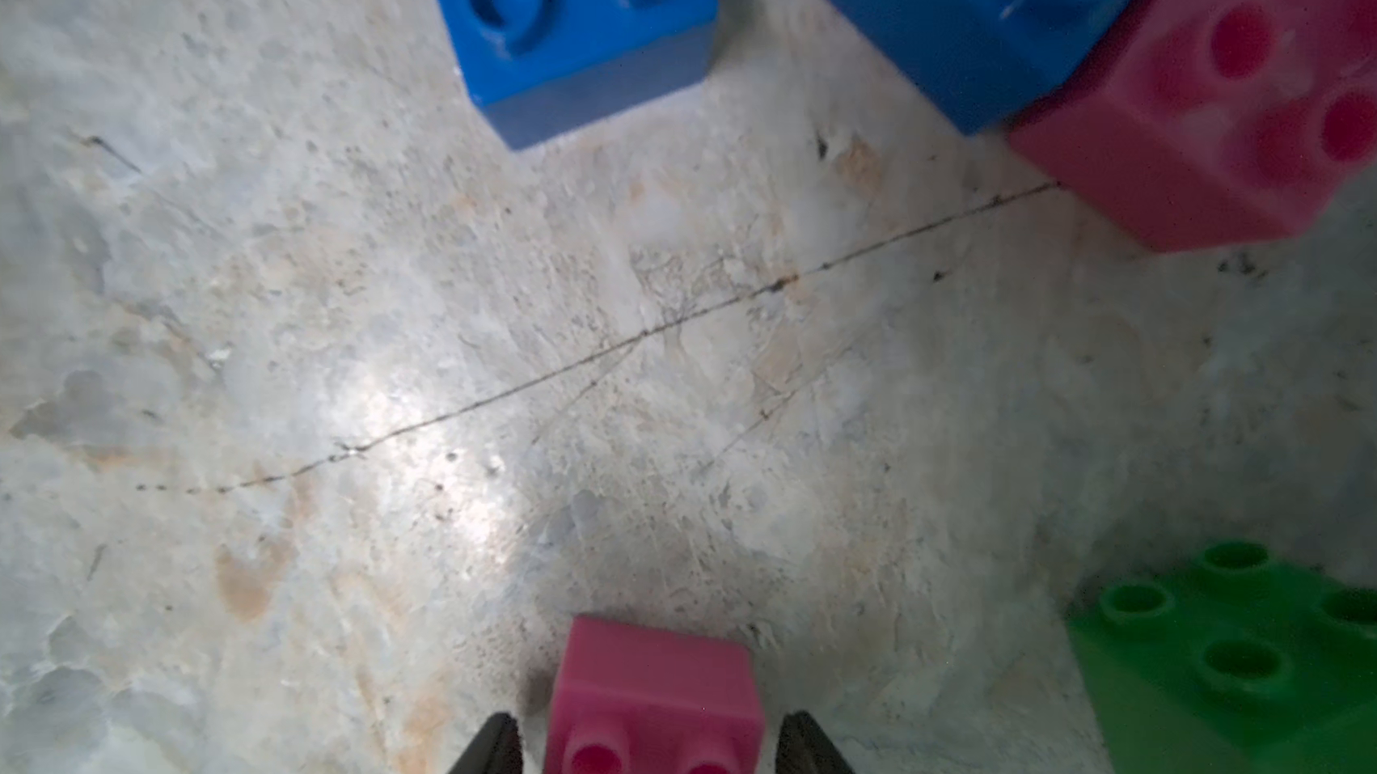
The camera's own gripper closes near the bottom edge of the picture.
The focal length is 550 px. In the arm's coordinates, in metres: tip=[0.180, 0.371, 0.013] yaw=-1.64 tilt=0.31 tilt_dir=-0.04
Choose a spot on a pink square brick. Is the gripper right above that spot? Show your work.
Pink square brick: pixel (652, 760)
Spot straight below the gripper: (641, 744)
Error right in the image ≈ 0.003 m
Error up in the image ≈ 0.006 m (measured in the arm's xy plane; from this camera angle, the point appears below the landing spot)
Image right, in the arm's axes = (cos(yaw), sin(yaw)) = (cos(-1.64), sin(-1.64)) = (-0.069, -0.998)
Image up, in the arm's axes = (-sin(yaw), cos(yaw)) = (0.998, -0.069)
Move = error right × image right + error up × image up = 0.003 × (-0.069, -0.998) + 0.006 × (0.998, -0.069) = (0.006, -0.003) m
New position = tip + move = (0.180, 0.371) + (0.006, -0.003) = (0.186, 0.368) m
Distance to move = √(0.006² + (-0.003)²) = 0.007 m
Lined up (within 0.02 m)? 0.007 < 0.02, so yes
